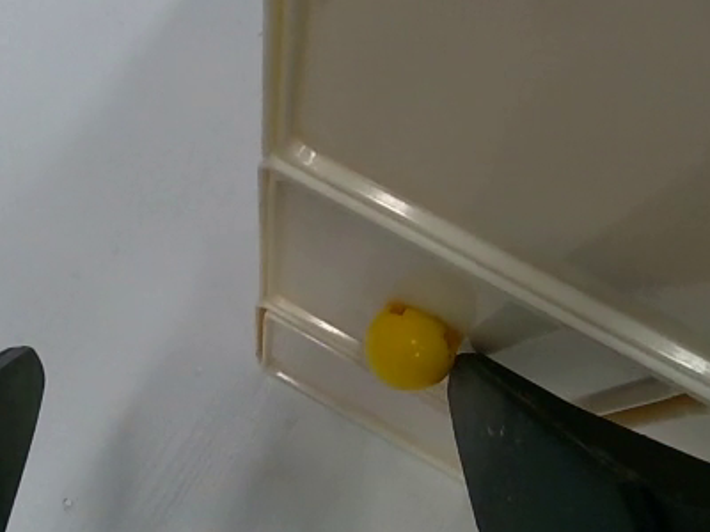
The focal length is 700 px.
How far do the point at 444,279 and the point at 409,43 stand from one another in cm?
4.9

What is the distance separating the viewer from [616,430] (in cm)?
10.2

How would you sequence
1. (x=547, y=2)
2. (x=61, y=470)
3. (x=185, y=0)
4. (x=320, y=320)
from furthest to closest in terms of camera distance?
1. (x=185, y=0)
2. (x=61, y=470)
3. (x=320, y=320)
4. (x=547, y=2)

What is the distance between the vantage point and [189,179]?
27.4cm

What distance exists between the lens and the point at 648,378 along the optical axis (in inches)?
4.72

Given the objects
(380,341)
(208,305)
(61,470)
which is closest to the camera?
(380,341)

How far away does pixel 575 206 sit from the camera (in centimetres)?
9.4

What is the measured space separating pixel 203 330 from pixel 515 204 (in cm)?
17.7

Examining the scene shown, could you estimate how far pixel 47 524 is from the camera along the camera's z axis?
0.735 ft

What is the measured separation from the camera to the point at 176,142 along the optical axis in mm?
278

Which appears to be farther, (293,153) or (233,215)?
(233,215)

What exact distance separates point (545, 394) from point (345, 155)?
51 millimetres

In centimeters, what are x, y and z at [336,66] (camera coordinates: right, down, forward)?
(-0.3, -2.6, 9.2)

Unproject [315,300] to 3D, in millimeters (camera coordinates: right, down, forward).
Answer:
(-9, 8, 160)

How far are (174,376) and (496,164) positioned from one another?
18.3cm

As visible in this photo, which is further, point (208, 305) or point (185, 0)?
point (185, 0)

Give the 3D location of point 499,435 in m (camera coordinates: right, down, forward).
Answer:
(0.024, 0.029, 0.121)

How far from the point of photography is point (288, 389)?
0.252 meters

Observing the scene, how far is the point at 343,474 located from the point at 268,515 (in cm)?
3.0

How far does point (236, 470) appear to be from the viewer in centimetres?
24.0

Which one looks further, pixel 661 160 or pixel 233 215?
pixel 233 215

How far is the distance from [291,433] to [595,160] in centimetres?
18.4

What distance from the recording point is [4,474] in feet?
0.401
